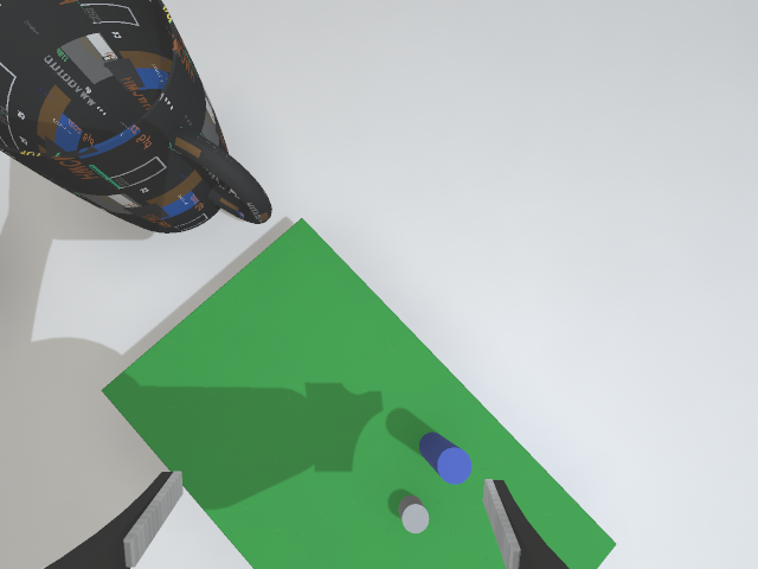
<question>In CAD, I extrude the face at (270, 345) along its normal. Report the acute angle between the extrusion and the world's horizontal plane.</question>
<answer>90°</answer>
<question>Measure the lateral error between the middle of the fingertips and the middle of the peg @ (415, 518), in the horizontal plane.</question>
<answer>1.7 in</answer>
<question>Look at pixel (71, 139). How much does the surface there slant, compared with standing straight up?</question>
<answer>4°</answer>
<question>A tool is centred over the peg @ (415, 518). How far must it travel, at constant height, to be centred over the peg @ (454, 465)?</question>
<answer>1.1 in</answer>
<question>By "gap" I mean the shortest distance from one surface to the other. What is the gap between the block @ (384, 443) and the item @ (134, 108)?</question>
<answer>0.4 in</answer>
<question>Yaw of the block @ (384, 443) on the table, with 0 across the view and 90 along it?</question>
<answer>46°</answer>
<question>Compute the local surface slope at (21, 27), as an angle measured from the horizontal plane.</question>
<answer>89°</answer>
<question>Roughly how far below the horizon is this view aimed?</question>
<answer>78°</answer>
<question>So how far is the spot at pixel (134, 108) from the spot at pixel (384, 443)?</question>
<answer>8.7 in</answer>
